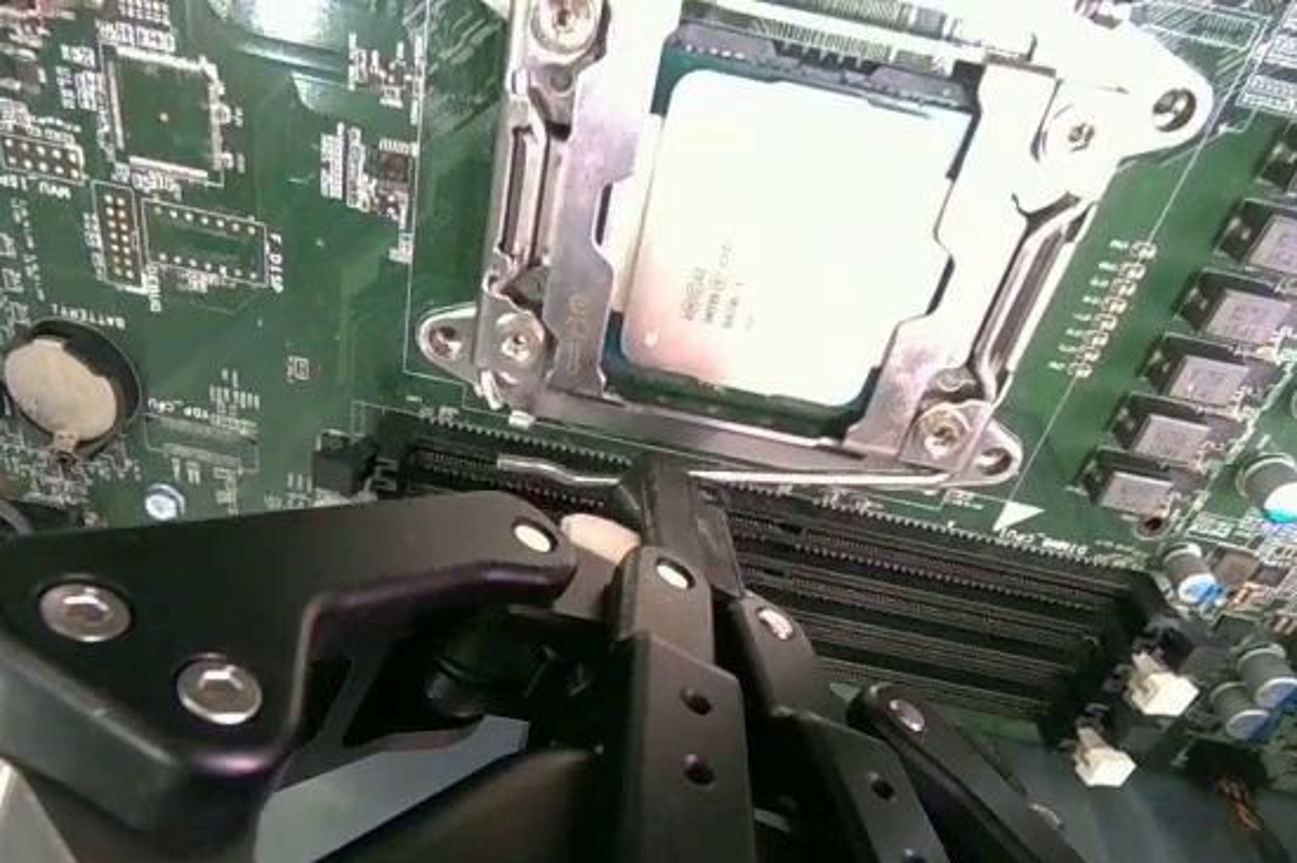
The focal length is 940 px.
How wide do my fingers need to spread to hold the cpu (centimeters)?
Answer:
Side to side, the width of the cpu is about 4.4 centimeters.
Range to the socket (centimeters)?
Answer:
The photo places the socket at a depth of 14.1 centimeters.
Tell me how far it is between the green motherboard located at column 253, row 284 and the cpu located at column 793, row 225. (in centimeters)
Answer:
Taking depth into account, the green motherboard and the cpu are 8.8 centimeters apart.
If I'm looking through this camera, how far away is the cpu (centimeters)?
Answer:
Relative to the camera, the cpu sits at a depth of 13.2 centimeters.
